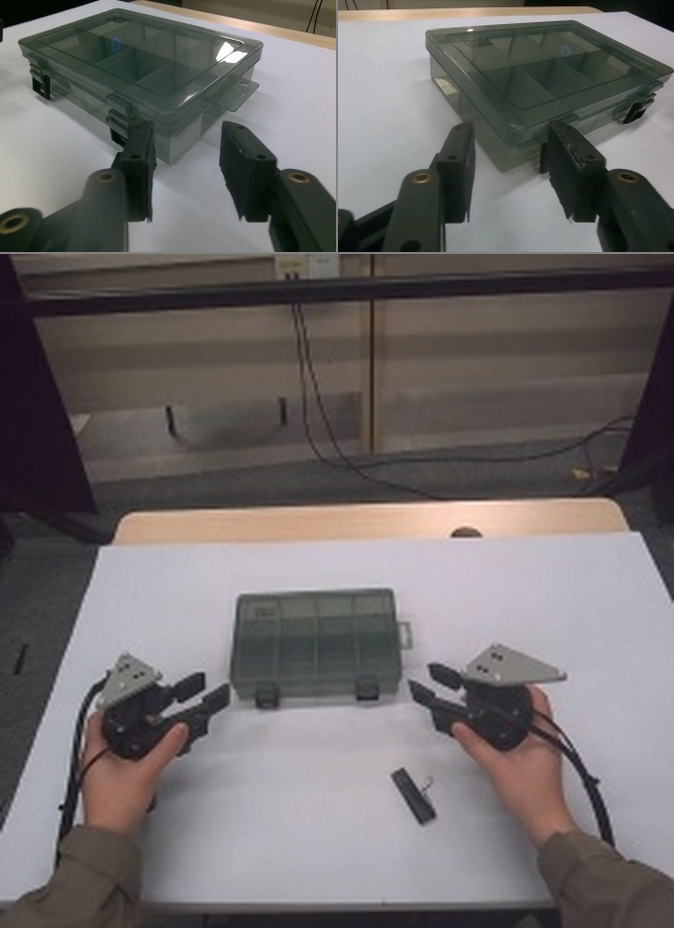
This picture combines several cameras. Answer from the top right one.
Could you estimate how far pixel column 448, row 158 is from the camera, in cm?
7.3 centimetres
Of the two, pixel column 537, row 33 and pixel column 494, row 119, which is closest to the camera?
Pixel column 494, row 119
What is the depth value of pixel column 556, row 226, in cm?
14.0 centimetres
